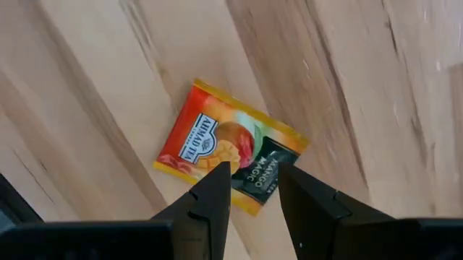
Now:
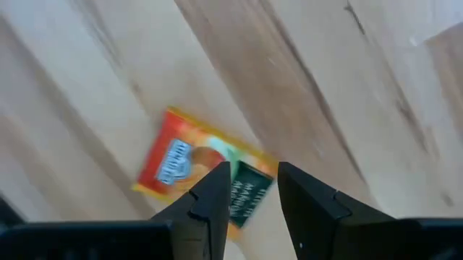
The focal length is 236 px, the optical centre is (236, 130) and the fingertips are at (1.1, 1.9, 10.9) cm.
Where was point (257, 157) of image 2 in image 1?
[283, 132]
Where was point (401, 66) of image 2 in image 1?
[422, 87]
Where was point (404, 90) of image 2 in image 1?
[419, 109]
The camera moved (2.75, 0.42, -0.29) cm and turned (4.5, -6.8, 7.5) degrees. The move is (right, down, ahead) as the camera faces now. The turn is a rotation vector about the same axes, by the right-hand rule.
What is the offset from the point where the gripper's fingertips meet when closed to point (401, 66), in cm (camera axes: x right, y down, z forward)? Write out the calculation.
Same point in image 1: (422, 87)
Lens distortion: small
Corrected for the turn = (422, 87) rotated by (-4.5, 6.8, -7.5) degrees = (462, 74)
Disparity in x = 462 - 401 = 61 px
Pixels from centre = 462 - 236 = 226 px
Depth = (focal length · move right - pixels from centre · move ahead) / disparity = (236 · 2.75 - 226 · (-0.29)) / 61 = (649 - (-65.54)) / 61 = 714.54 / 61 = 11.7 cm
Right of the camera = (x - centre x) · depth / focal length = (401 - 236) · 11.7 / 236 = 8.2 cm
Down from the camera = (y - centre y) · depth / focal length = (66 - 130) · 11.7 / 236 = -3.2 cm
From the fingertips = (right, down, depth) - fingertips = (8.2, -3.2, 11.7) - (1.1, 1.9, 10.9) = (7.1, -5.1, 0.8) cm
Between the fingers? no
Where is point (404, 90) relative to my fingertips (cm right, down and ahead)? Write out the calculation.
Same point in image 1: (419, 109)
Lens distortion: small
Corrected for the turn = (419, 109) rotated by (-4.5, 6.8, -7.5) degrees = (463, 98)
Disparity in x = 463 - 404 = 59 px
Pixels from centre = 463 - 236 = 227 px
Depth = (focal length · move right - pixels from centre · move ahead) / disparity = (236 · 2.75 - 227 · (-0.29)) / 59 = (649 - (-65.83)) / 59 = 714.83 / 59 = 12.1 cm
Right of the camera = (x - centre x) · depth / focal length = (404 - 236) · 12.1 / 236 = 8.6 cm
Down from the camera = (y - centre y) · depth / focal length = (90 - 130) · 12.1 / 236 = -2.1 cm
From the fingertips = (right, down, depth) - fingertips = (8.6, -2.1, 12.1) - (1.1, 1.9, 10.9) = (7.5, -4.0, 1.2) cm
Between the fingers? no
